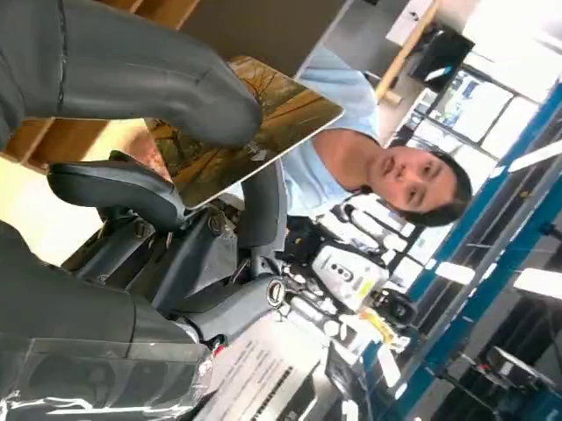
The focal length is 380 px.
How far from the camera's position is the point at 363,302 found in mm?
2071

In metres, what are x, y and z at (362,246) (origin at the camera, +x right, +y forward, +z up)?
(0.457, 2.196, -0.208)

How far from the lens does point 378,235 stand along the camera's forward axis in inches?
84.20

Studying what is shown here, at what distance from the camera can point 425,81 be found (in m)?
3.17

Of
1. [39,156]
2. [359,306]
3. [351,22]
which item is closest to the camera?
[39,156]

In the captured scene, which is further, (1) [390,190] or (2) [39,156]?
(1) [390,190]

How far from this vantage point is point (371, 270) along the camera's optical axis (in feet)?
6.78

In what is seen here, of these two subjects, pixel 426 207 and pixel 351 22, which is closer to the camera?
pixel 426 207

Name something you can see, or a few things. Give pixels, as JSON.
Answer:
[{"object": "card", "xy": [281, 116]}]

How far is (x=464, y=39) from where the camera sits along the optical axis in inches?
121.53

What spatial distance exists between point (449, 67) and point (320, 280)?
2158mm

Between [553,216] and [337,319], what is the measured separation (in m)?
3.04

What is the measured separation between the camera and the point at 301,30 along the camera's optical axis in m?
0.30

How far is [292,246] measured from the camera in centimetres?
221.9

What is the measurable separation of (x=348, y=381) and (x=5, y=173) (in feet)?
16.13

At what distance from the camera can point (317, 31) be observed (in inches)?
11.72

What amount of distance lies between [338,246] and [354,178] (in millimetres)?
1174

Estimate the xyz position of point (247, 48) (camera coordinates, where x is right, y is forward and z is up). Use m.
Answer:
(-0.029, 0.321, 0.138)
